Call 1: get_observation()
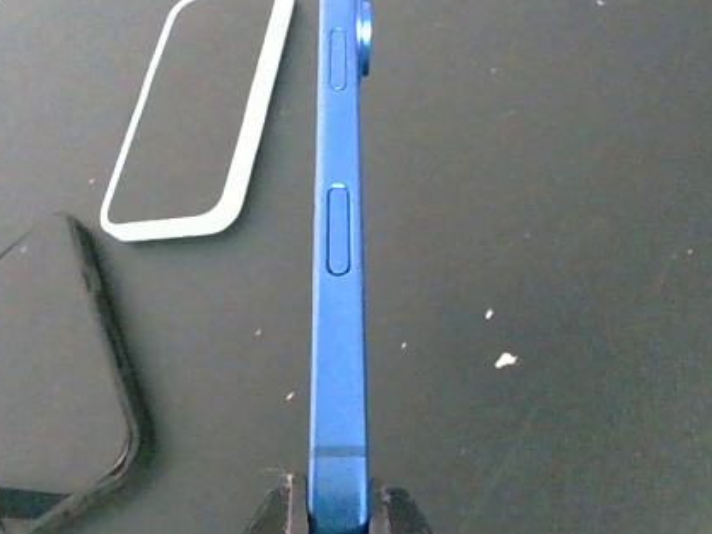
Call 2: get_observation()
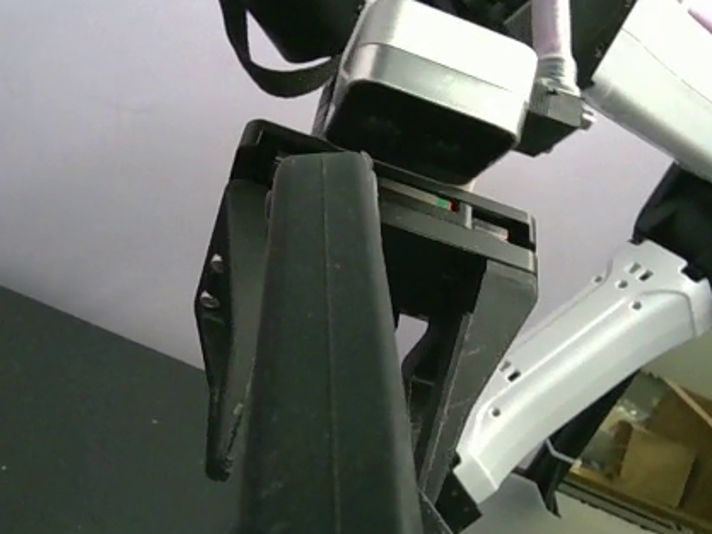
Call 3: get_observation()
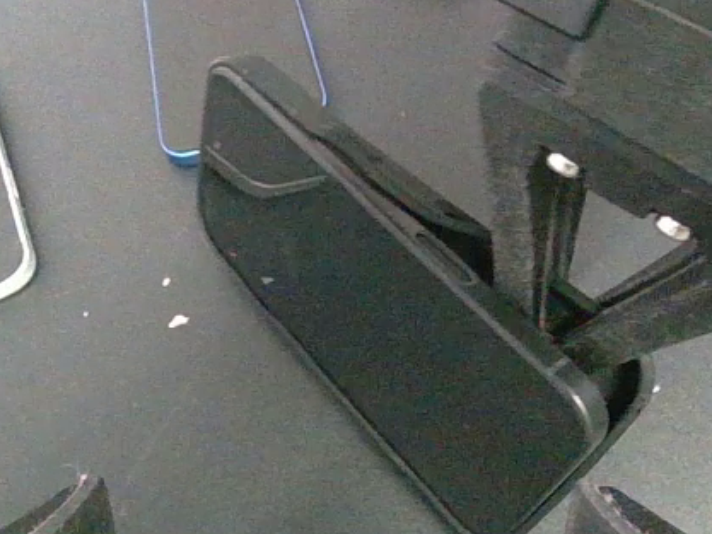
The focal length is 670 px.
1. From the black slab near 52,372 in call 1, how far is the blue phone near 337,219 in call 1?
The distance is about 0.224 meters.
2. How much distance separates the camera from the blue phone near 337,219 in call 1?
Depth: 0.111 meters.
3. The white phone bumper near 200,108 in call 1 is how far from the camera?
The depth is 0.329 meters.
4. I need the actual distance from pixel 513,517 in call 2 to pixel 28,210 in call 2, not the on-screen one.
0.593 meters
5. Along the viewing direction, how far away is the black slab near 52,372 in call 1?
0.286 meters or so.
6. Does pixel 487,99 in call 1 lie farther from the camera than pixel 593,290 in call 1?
Yep
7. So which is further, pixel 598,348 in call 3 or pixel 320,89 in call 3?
Pixel 320,89 in call 3 sits farther back.
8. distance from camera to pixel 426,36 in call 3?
That's 0.297 meters.
